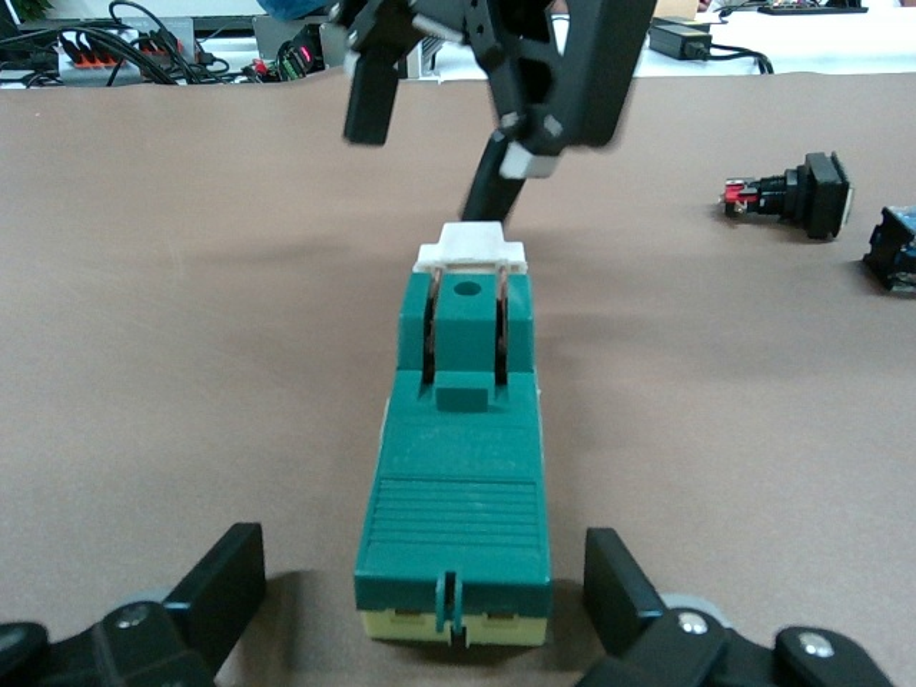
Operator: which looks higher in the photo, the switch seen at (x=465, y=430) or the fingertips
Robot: the switch seen at (x=465, y=430)
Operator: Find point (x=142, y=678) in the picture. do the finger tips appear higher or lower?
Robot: higher
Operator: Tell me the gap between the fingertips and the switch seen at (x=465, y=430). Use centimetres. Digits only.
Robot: 4.4
